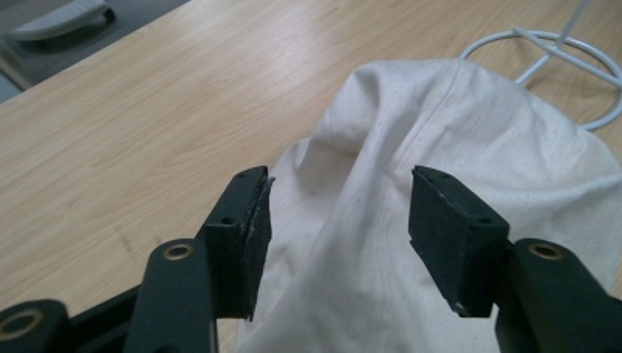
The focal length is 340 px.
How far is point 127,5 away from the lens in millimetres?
1607

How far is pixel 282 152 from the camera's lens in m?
0.288

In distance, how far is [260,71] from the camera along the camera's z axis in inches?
13.85

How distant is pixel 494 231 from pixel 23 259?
0.327 m

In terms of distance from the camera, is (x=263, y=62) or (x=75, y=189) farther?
(x=263, y=62)

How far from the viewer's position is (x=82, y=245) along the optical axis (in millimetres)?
258

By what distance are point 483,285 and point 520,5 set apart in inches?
16.05

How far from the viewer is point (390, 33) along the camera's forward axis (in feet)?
1.194

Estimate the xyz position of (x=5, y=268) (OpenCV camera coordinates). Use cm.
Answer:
(-23.7, 7.1, 25.4)

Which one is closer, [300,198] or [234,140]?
[300,198]

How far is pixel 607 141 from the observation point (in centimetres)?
26.0

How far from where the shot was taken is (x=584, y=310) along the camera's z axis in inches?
2.05

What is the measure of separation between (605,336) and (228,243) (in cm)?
6.4

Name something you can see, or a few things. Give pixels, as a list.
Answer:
- cap [457,150]

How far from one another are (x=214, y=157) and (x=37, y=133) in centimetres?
20.3

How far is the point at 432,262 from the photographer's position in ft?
0.292

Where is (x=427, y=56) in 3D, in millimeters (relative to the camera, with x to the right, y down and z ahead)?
(117, -120, 336)

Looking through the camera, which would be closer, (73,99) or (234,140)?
(234,140)
